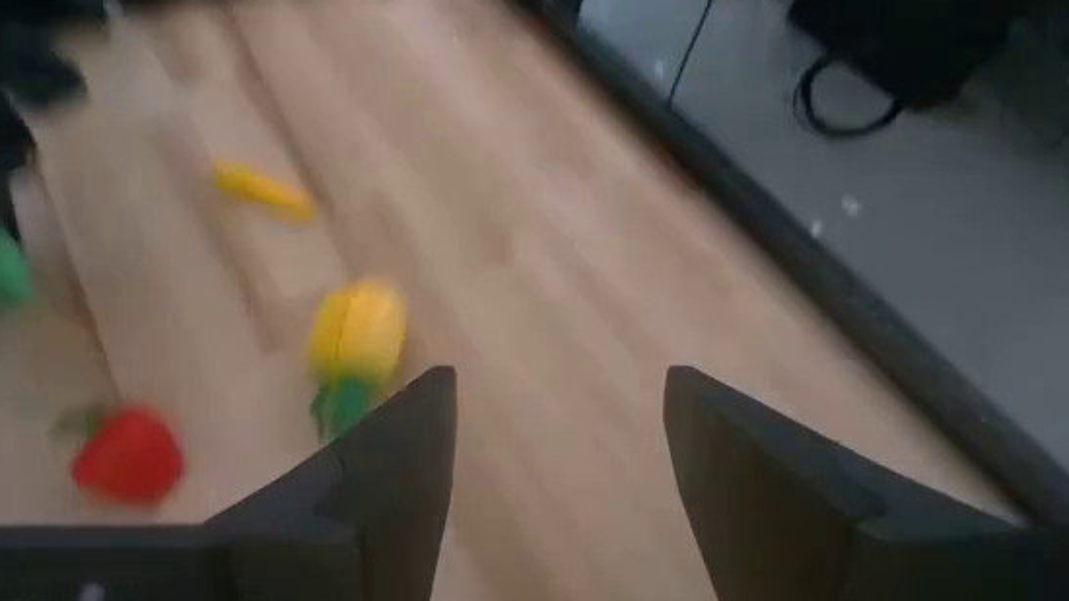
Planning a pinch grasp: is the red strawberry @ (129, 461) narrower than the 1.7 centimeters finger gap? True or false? false
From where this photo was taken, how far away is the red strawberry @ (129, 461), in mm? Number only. 275
